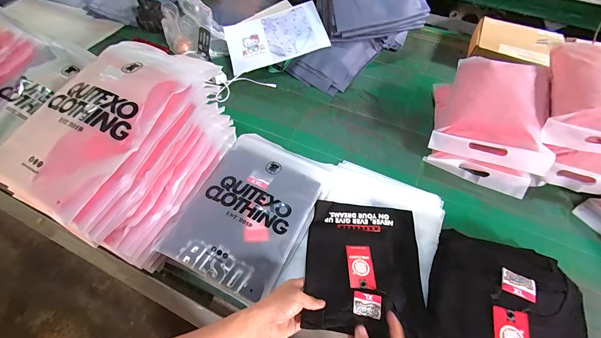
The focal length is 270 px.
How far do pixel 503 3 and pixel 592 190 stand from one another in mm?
1475

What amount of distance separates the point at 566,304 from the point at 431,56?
84.1cm

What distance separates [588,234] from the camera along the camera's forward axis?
2.080 ft

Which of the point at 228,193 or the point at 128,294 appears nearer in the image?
the point at 228,193

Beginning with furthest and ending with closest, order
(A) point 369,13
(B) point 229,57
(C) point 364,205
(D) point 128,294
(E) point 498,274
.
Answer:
(D) point 128,294 → (B) point 229,57 → (A) point 369,13 → (C) point 364,205 → (E) point 498,274

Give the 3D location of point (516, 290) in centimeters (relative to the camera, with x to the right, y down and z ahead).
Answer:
(36.4, 20.4, 45.0)

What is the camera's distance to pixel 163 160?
19.17 inches

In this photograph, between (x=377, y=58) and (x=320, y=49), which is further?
(x=377, y=58)

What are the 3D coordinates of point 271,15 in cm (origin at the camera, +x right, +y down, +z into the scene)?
(-10.6, -56.5, 98.5)

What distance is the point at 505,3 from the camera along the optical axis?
1.58 m

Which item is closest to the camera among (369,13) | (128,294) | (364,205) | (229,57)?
(364,205)

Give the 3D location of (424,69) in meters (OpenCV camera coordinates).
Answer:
(0.434, -0.347, 0.933)

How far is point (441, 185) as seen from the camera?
2.242ft

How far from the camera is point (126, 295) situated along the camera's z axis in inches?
55.20

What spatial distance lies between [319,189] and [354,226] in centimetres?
11.2

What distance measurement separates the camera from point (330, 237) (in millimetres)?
579

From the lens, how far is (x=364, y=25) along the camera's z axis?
2.812 ft

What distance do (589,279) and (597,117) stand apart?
0.35 m

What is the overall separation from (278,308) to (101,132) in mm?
392

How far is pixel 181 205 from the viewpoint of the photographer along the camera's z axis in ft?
1.86

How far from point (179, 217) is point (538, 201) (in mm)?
866

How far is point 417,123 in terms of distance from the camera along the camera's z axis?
77.4 cm

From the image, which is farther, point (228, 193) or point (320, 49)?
point (320, 49)
